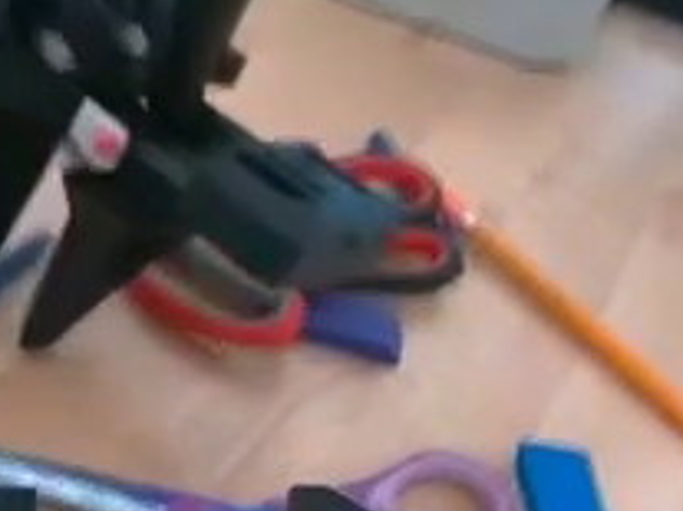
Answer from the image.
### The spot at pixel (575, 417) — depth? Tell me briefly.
36.7 cm from the camera.

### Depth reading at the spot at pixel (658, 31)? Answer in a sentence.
The spot at pixel (658, 31) sits about 64.5 cm away.

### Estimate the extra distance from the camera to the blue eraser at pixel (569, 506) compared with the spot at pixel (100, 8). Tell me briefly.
Around 8.6 cm, I think.

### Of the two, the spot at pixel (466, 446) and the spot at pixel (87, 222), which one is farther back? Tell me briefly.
The spot at pixel (466, 446).

